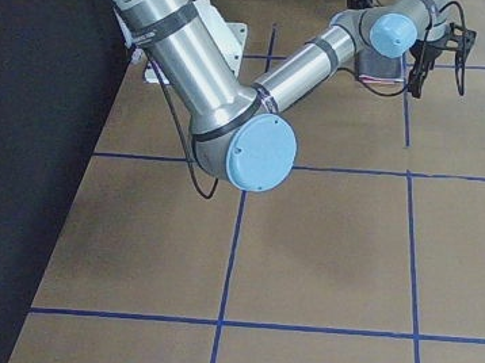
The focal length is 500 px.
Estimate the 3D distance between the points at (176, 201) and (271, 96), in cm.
43.3
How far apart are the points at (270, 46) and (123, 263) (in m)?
0.77
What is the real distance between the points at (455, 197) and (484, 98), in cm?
35.6
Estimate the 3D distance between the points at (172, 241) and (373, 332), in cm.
48.4
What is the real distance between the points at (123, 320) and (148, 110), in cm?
58.3
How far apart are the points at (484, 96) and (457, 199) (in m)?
0.37
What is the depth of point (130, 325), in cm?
101.8
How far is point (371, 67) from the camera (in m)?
1.44
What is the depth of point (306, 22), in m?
1.58
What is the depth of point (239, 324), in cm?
102.6
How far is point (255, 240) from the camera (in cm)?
113.5
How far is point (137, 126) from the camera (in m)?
1.32
